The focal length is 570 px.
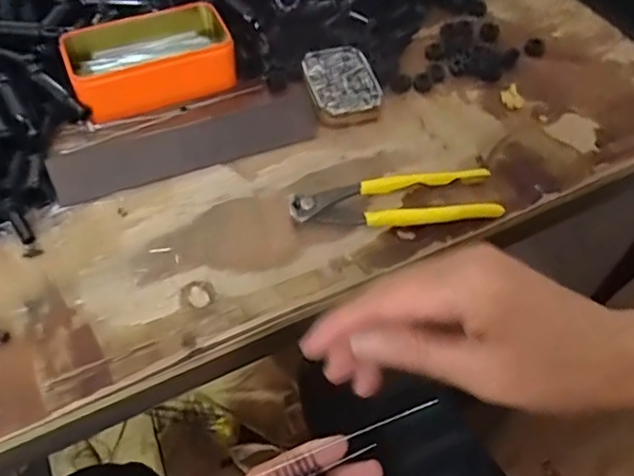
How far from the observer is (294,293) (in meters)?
0.42

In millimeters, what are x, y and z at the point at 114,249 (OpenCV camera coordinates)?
(-152, 9, 432)

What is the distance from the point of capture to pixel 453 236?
1.468 ft

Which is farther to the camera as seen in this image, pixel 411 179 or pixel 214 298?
pixel 411 179

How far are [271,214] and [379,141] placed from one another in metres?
0.12

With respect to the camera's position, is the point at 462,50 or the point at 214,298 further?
the point at 462,50

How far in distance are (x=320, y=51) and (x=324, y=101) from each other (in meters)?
0.07

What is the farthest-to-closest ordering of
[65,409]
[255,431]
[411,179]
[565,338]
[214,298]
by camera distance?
[255,431], [411,179], [214,298], [65,409], [565,338]

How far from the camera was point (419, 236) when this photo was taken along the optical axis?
445 mm

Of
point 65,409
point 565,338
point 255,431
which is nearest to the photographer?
point 565,338

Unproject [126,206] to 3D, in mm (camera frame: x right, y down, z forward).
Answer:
(-152, -25, 456)

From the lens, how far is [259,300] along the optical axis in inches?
16.29

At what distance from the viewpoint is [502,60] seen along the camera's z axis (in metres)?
0.55

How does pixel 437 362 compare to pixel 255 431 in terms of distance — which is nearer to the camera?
pixel 437 362

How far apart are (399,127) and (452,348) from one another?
0.30 metres

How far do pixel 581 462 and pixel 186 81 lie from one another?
0.61 metres

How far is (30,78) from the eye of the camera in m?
0.49

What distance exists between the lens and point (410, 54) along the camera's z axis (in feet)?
1.87

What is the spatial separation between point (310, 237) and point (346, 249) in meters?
0.03

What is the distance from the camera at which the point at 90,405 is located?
0.37 m

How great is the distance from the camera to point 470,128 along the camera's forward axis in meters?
0.51

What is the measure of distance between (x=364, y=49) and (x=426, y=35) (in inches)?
3.18

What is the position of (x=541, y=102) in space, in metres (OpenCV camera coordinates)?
(0.207, -0.125, 0.528)
